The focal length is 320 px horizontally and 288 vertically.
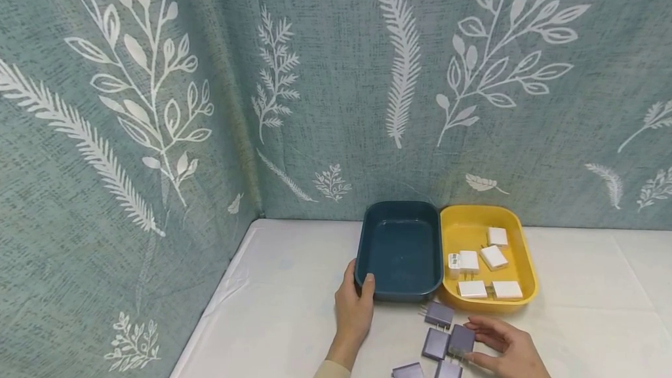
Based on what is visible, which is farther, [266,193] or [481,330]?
[266,193]

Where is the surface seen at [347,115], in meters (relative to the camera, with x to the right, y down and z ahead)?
(0.018, -0.129, 0.511)

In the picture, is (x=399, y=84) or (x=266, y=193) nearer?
(x=399, y=84)

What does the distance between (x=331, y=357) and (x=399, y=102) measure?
1.473 feet

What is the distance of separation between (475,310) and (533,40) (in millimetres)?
488

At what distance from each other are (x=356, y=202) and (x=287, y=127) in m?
0.253

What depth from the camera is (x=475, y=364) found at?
50.1 centimetres

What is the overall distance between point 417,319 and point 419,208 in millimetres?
275

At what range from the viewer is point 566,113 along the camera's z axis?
463mm

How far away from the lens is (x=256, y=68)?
1.682 ft

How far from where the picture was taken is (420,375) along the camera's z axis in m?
0.493

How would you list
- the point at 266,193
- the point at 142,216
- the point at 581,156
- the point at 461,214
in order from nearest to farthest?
the point at 142,216 < the point at 581,156 < the point at 461,214 < the point at 266,193

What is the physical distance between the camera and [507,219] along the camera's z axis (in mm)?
657

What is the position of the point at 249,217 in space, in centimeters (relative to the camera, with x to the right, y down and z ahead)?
(-20.6, 7.6, 80.0)

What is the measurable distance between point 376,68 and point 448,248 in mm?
432

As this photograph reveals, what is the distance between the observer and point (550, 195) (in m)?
0.595

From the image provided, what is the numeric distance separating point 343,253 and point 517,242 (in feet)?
1.204

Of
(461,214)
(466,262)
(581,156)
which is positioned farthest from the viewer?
(461,214)

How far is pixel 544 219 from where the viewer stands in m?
0.646

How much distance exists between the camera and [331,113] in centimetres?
51.2

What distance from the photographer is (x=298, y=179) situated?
653mm

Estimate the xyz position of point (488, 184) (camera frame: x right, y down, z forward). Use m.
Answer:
(0.302, -0.010, 0.620)

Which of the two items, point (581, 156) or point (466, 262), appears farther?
point (466, 262)
